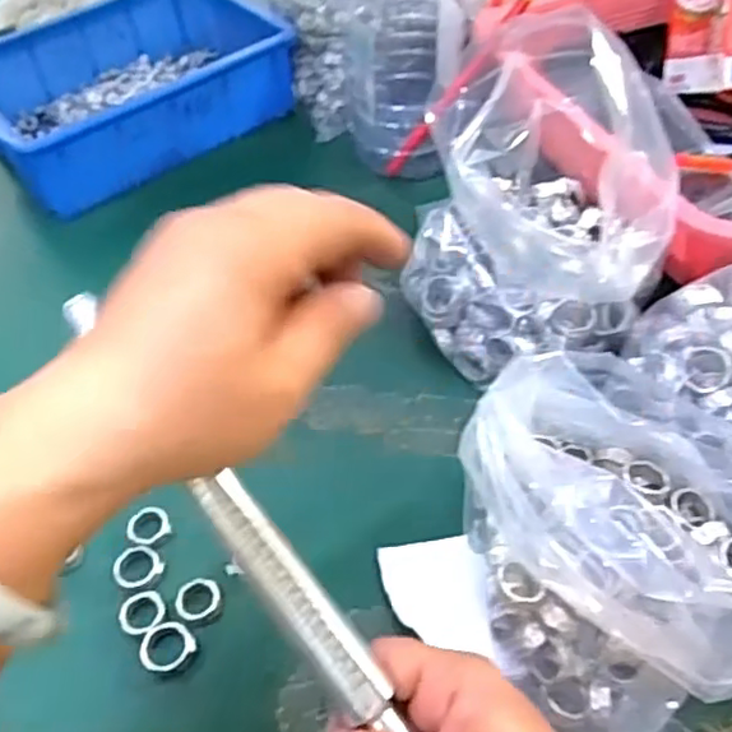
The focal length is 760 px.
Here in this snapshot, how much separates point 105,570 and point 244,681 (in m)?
0.091

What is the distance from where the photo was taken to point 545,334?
1.387 ft

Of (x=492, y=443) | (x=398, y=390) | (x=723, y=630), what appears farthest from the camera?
(x=398, y=390)

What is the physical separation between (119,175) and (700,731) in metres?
0.529

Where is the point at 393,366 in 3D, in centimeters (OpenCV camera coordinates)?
(1.7, 0.0, 46.3)

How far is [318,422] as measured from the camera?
43.2 cm

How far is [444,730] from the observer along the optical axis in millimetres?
274

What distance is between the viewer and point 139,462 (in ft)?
0.663

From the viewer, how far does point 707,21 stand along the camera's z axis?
22.14 inches

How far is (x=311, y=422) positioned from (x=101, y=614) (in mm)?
146

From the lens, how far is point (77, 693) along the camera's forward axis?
0.347 meters

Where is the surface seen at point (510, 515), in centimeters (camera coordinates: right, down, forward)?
(5.9, 6.1, 30.8)

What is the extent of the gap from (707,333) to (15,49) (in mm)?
580

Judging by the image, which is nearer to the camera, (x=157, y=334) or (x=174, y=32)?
(x=157, y=334)

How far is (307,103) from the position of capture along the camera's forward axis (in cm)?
63.4

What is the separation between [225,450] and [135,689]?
0.632 ft

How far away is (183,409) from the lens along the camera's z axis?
0.204m

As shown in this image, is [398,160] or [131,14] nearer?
[398,160]

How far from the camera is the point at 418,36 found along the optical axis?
1.955 ft

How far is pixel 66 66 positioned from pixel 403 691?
1.981ft

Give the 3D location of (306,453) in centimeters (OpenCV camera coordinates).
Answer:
(-3.3, 4.8, 41.8)

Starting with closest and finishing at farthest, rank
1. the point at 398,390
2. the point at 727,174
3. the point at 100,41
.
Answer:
1. the point at 398,390
2. the point at 727,174
3. the point at 100,41
